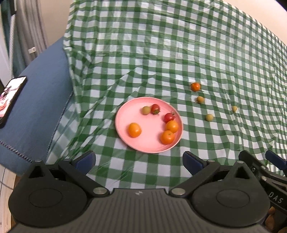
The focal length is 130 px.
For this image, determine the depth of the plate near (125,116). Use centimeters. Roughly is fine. 40
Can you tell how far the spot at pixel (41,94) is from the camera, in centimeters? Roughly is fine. 26
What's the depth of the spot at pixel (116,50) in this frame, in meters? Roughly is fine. 0.52
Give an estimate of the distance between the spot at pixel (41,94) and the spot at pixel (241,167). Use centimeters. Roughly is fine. 39
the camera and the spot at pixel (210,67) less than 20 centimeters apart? no
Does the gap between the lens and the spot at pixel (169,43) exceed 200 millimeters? yes
